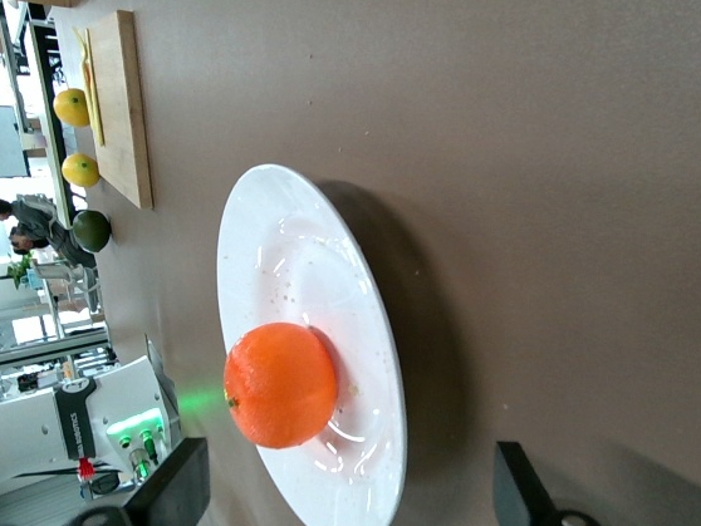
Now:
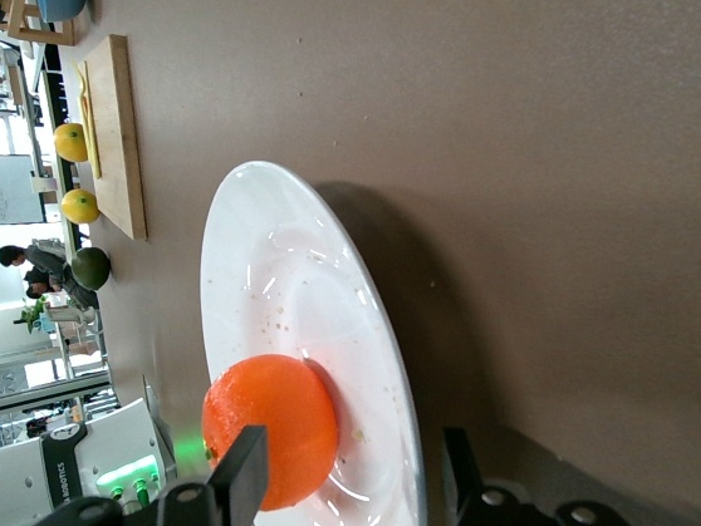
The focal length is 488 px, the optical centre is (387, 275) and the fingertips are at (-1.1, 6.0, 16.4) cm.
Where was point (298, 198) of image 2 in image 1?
[306, 195]
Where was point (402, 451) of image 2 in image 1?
[389, 403]
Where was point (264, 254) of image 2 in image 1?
[274, 237]
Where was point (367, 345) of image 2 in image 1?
[363, 318]
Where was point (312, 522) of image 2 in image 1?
[313, 460]
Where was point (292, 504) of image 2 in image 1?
[299, 443]
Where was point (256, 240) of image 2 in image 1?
[268, 226]
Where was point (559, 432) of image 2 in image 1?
[511, 391]
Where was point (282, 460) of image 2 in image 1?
[292, 408]
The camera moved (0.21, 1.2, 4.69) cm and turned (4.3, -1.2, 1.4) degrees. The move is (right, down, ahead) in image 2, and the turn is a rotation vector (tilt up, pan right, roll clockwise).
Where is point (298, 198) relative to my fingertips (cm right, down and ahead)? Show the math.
Same point in image 1: (306, 195)
Lens distortion: small
Corrected for the turn = (306, 195) rotated by (-4.3, 1.2, -1.4) degrees = (316, 234)
Shift in y = 234 - 198 = 36 px
Pixels from centre = 234 - 275 = -41 px
Depth = (focal length × move down - pixels from centre × move ahead) / shift = (488 × 1.2 - (-41) × 4.69) / 36 = (585.6 - (-192.29)) / 36 = 777.89 / 36 = 21.6 cm
Right of the camera = (x - centre x) × depth / focal length = (298 - 387) × 21.6 / 488 = -3.9 cm
Down from the camera = (y - centre y) × depth / focal length = (198 - 275) × 21.6 / 488 = -3.4 cm
From the fingertips = (right, down, depth) - fingertips = (-3.9, -3.4, 21.6) - (-1.1, 6.0, 16.4) = (-2.8, -9.4, 5.2) cm
Would closing now pinch that exact spot? no
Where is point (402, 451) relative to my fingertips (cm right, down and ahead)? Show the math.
Same point in image 1: (389, 403)
Lens distortion: small, but the parallax is too slight for a reliable depth
Estimated depth ≈ 15.6 cm
Right of the camera = (x - centre x) × depth / focal length = (402 - 387) × 15.6 / 488 = 0.5 cm
Down from the camera = (y - centre y) × depth / focal length = (451 - 275) × 15.6 / 488 = 5.6 cm
From the fingertips = (right, down, depth) - fingertips = (0.5, 5.6, 15.6) - (-1.1, 6.0, 16.4) = (1.6, -0.4, -0.8) cm
Would closing now pinch that exact spot? yes
